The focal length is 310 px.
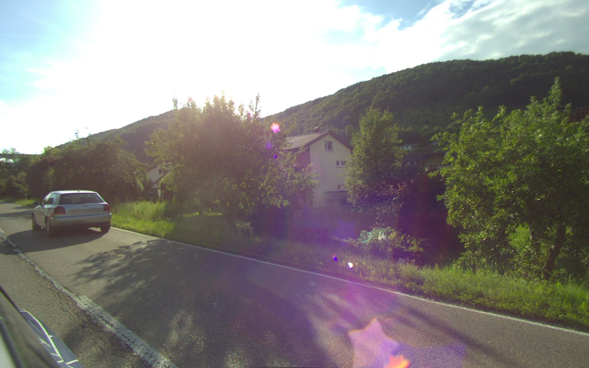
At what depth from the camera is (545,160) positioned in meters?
5.25

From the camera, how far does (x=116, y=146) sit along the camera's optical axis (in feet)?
95.6

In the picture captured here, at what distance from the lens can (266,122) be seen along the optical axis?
47.4ft

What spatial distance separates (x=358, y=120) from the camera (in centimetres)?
2085

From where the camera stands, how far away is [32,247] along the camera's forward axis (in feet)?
26.0

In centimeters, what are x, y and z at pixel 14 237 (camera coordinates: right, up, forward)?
(-855, -165, 950)

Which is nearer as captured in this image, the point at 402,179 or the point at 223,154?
the point at 223,154

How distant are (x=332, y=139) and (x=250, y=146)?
74.8 feet

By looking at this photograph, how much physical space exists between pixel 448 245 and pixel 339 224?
8.82m

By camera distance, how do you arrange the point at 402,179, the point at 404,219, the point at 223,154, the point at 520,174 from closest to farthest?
the point at 520,174, the point at 223,154, the point at 404,219, the point at 402,179

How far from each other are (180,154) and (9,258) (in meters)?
7.14

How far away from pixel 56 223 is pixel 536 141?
37.7 feet

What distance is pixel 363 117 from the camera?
21.0m

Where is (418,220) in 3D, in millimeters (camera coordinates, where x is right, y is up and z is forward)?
(6136, -1755, 14646)

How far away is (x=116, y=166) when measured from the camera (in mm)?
27583

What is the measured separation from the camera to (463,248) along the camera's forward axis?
51.4 feet

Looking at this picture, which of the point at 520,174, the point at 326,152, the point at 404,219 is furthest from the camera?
the point at 326,152

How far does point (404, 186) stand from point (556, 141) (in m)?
10.3

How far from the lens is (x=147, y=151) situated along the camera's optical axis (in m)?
12.6

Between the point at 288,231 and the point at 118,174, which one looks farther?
the point at 118,174

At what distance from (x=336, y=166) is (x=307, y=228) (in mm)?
19605

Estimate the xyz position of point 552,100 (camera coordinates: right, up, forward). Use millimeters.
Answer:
(6748, 2056, 7880)

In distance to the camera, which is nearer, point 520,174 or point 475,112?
point 520,174
